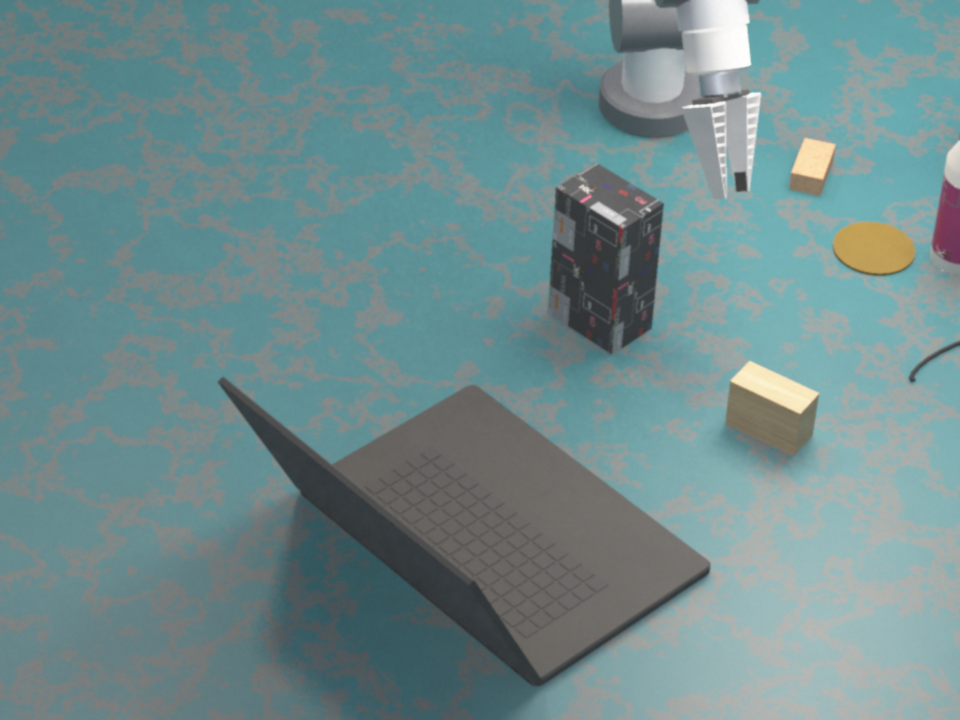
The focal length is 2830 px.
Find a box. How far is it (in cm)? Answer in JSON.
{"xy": [604, 257], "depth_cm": 301.3}
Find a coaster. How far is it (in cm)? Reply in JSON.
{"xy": [874, 248], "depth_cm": 323.3}
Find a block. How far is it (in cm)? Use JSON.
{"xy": [771, 408], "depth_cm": 295.2}
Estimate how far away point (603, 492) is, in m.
2.904
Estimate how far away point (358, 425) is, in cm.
298.5
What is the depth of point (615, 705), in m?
2.701
